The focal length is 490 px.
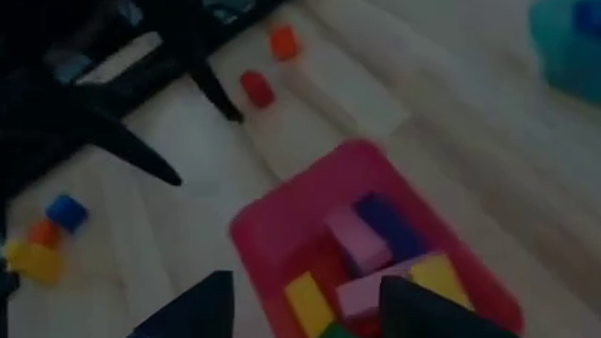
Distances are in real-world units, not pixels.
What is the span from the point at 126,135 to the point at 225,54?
452 mm

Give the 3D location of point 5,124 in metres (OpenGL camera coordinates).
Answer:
(-0.131, 0.020, -0.207)

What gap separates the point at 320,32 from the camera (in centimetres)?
59.8

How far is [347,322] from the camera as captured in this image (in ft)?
1.090

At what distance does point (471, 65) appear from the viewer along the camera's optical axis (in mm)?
468

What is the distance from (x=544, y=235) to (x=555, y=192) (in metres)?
0.037

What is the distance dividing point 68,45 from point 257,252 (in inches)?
8.44

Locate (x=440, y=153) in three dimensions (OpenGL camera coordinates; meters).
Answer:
(0.116, 0.012, -0.419)

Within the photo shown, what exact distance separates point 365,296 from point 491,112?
203 mm

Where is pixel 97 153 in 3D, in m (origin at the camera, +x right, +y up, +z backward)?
(-0.270, 0.021, -0.632)

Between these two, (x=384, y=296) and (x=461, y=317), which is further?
(x=384, y=296)

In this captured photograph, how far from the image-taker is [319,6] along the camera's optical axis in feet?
2.085

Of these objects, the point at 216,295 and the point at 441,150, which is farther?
the point at 441,150

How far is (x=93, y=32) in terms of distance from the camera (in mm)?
224

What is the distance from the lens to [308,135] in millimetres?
494

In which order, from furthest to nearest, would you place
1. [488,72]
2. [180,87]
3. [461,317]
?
[180,87], [488,72], [461,317]

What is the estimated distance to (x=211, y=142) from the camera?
54.8cm

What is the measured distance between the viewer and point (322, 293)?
36.1cm

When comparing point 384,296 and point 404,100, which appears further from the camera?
point 404,100

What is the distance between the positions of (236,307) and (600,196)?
280 mm

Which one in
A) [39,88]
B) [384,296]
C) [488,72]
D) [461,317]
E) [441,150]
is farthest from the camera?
[488,72]

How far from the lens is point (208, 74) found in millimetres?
226

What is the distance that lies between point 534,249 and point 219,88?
9.61 inches
